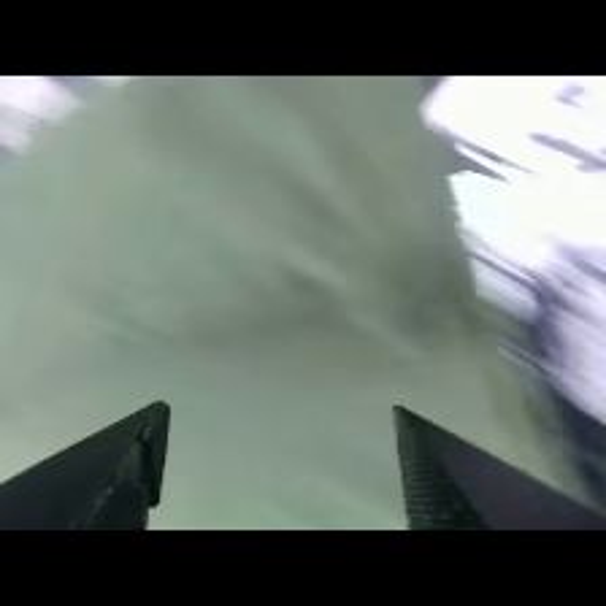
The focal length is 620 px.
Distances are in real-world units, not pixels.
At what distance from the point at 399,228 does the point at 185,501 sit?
20.3 centimetres

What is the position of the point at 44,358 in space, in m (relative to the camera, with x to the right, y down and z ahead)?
(-0.129, 0.013, 0.364)

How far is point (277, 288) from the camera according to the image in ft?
0.954

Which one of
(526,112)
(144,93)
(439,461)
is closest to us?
(439,461)

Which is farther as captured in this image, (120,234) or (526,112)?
(120,234)

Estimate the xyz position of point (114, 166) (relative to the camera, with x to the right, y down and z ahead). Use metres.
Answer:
(-0.075, -0.086, 0.312)

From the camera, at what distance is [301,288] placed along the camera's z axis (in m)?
0.283

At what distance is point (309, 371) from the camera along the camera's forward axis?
1.000 ft

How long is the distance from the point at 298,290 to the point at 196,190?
2.67 inches

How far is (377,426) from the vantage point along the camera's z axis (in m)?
0.297

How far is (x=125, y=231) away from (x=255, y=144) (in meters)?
0.099

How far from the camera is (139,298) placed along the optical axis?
1.123ft

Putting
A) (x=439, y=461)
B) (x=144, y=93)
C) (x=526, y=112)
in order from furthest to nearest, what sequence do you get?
(x=144, y=93), (x=526, y=112), (x=439, y=461)

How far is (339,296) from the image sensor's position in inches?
10.81

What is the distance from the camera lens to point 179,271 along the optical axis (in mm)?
320

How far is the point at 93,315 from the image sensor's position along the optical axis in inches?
14.00

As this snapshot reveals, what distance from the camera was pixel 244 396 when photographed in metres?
0.328

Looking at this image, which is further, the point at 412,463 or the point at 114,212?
the point at 114,212

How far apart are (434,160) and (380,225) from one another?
0.034 metres

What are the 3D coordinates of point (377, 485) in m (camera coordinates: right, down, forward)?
(0.058, 0.076, 0.318)

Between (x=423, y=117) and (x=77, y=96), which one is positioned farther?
(x=77, y=96)

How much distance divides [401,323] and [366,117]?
0.085 m

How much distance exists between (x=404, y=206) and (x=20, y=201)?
0.756ft
